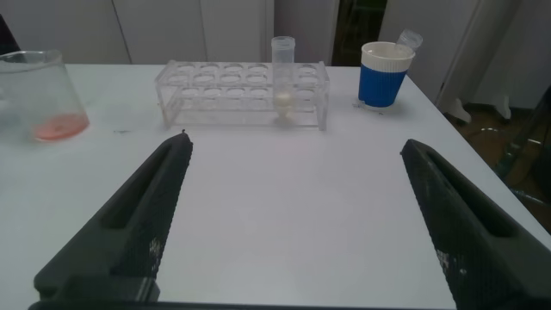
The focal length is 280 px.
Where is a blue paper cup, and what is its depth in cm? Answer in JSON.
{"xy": [387, 58], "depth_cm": 39.3}
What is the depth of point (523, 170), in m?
1.34
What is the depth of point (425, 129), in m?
0.41
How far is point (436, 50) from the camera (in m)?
1.42
